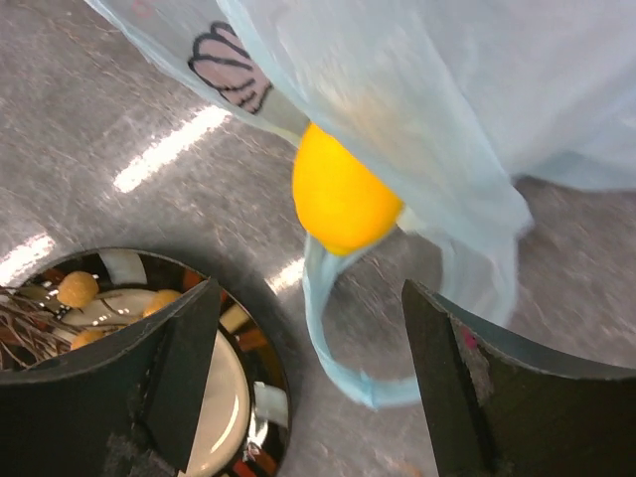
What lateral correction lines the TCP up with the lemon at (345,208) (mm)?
17 millimeters right
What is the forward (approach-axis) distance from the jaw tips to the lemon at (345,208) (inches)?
approx. 2.3 inches
